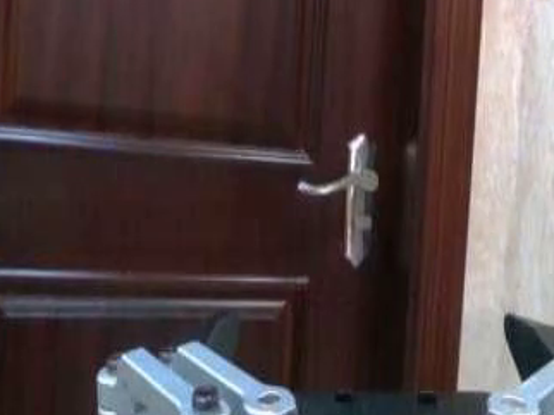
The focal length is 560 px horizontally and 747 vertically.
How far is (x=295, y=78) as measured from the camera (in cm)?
79.7

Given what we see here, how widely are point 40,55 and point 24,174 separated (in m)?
0.115

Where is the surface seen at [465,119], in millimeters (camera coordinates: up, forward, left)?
(88, 720, -254)

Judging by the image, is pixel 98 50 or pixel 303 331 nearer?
pixel 98 50

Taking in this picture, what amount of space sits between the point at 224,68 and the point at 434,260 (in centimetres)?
34.9

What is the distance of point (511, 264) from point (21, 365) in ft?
2.192

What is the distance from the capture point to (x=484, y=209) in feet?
2.494

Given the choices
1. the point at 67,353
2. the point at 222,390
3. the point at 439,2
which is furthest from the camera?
the point at 67,353

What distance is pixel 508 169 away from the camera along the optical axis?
29.95 inches

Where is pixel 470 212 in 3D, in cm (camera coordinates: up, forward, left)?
(-0.6, 75.6, -27.2)

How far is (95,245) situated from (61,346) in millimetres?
108

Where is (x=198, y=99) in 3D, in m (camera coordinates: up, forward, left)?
(0.113, 0.777, 0.104)

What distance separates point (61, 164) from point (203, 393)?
0.671m

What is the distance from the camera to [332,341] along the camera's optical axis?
843mm

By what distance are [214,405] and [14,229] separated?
0.693 metres

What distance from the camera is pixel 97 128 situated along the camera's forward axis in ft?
2.492

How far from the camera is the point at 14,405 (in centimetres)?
77.9

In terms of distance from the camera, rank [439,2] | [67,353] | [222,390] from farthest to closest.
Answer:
[67,353] → [439,2] → [222,390]

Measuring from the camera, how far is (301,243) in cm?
82.0

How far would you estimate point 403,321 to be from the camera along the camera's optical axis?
0.774 meters

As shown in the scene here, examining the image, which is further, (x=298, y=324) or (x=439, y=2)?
(x=298, y=324)

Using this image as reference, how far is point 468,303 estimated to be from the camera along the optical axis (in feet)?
2.528
